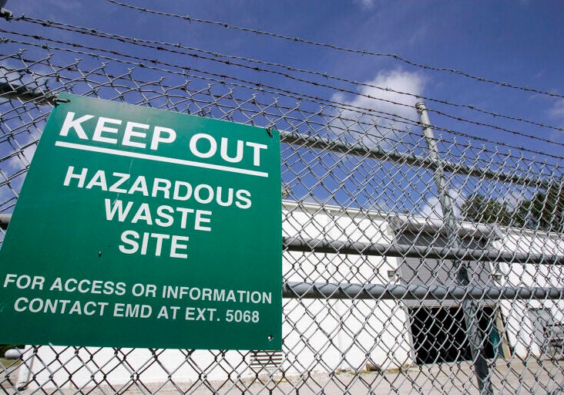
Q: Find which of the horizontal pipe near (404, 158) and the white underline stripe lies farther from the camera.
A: The horizontal pipe is the farther one.
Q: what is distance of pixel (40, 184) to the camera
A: Approximately 973 millimetres.
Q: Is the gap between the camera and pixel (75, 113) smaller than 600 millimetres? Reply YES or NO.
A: NO.
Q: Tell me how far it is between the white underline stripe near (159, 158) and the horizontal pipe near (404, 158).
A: It's about 897 millimetres.
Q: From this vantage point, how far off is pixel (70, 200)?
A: 969 millimetres, roughly.
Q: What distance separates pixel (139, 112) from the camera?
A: I'd say 1122 millimetres.
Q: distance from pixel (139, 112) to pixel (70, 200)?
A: Looks like 320 millimetres.
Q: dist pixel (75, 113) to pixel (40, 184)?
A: Close to 226 millimetres.
